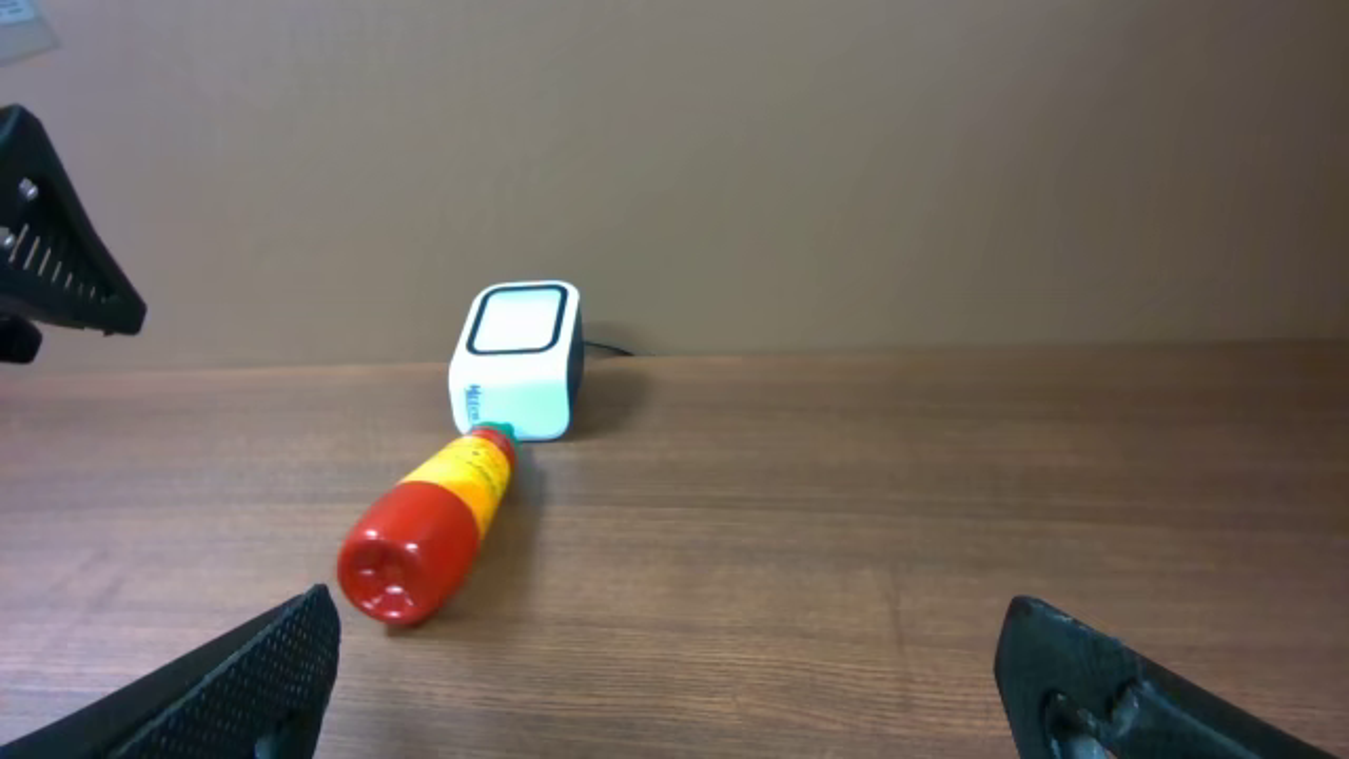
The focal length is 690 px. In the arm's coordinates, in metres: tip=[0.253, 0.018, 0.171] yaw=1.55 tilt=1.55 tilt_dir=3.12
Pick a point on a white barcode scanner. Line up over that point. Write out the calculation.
White barcode scanner: pixel (517, 365)
Where the gripper would land: below the picture
Error right in the picture ≈ -0.121 m
Error up in the picture ≈ 0.380 m
Picture right, in the arm's axes = (cos(yaw), sin(yaw)) = (cos(1.55), sin(1.55)) = (0.021, 1.000)
Picture up, in the arm's axes = (-sin(yaw), cos(yaw)) = (-1.000, 0.021)
Move = error right · picture right + error up · picture up = -0.121 · (0.021, 1.000) + 0.380 · (-1.000, 0.021) = (-0.383, -0.113) m
Target = tip + move = (0.253, 0.018) + (-0.383, -0.113) = (-0.130, -0.095) m
Distance to move = √((-0.383)² + (-0.113)²) = 0.399 m
Lined up already (within 0.02 m)? 0.399 ≥ 0.02, so no
